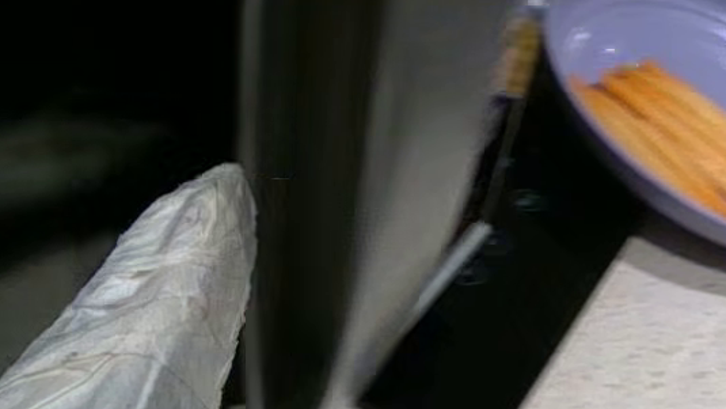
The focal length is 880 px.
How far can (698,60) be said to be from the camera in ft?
1.399

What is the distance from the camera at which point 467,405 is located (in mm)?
274

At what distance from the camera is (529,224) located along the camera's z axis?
1.094 ft

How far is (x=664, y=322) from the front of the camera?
1.022 feet

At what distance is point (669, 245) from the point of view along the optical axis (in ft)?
1.114

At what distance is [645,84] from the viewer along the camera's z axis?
14.90 inches

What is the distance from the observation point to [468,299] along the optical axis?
0.999ft
